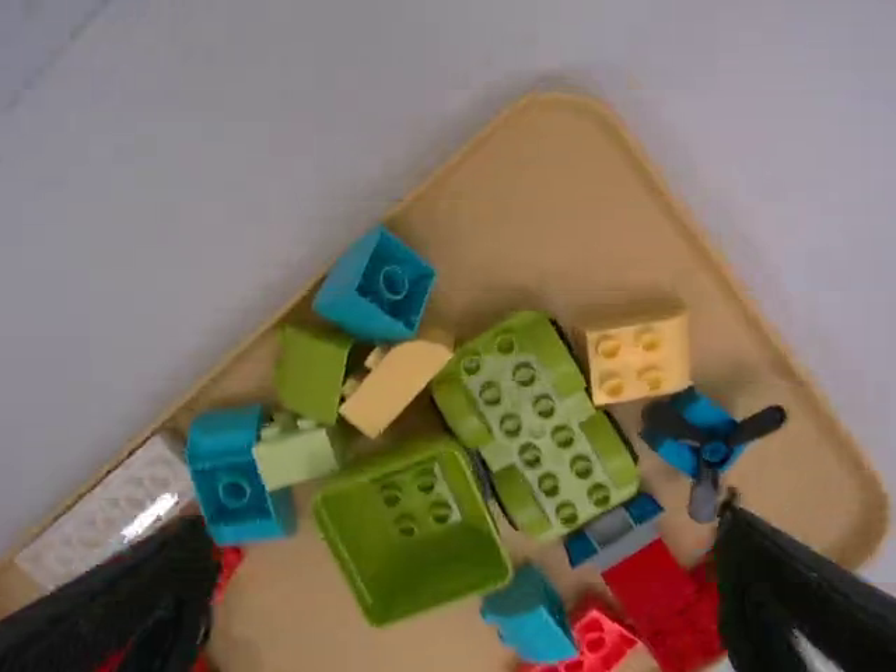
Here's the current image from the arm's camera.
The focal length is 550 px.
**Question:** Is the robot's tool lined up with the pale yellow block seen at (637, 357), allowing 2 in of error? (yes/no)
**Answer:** No

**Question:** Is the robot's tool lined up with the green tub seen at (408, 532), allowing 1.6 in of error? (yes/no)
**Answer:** No

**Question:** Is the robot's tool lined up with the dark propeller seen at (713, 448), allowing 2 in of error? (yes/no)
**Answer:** No

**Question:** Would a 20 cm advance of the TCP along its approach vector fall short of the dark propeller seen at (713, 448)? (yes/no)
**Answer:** No

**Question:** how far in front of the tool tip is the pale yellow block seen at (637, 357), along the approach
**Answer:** Approximately 12.9 cm.

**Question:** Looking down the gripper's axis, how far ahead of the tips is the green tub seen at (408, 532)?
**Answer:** About 10.0 cm, forward only.

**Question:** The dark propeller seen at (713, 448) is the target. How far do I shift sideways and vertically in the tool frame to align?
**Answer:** The alignment correction needed for the dark propeller seen at (713, 448) in the gripper frame is 10.5 cm to the right and 6.7 cm down.

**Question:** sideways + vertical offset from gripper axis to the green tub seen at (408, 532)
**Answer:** In the end effector's frame, pointing the fingers straight at the green tub seen at (408, 532) calls for a shift of 2.2 cm to the left and 10.0 cm down.

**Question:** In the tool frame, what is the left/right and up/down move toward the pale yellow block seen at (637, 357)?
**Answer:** Move the gripper 7.3 cm to the right and 3.2 cm down.

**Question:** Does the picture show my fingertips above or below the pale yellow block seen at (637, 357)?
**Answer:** In the picture, the fingertips are below the pale yellow block seen at (637, 357).

